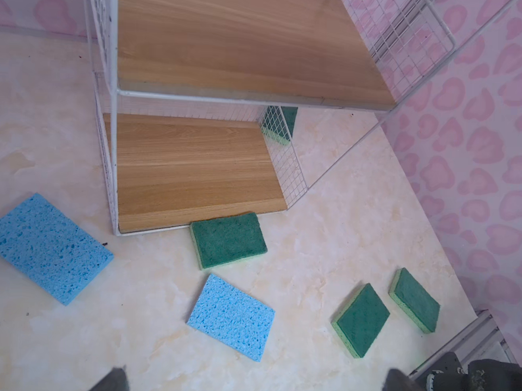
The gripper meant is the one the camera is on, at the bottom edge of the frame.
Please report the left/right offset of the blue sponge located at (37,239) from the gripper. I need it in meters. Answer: left: 0.262 m
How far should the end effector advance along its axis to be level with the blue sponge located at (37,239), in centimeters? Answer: about 22.0 cm
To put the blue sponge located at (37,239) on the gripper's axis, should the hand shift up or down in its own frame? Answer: down
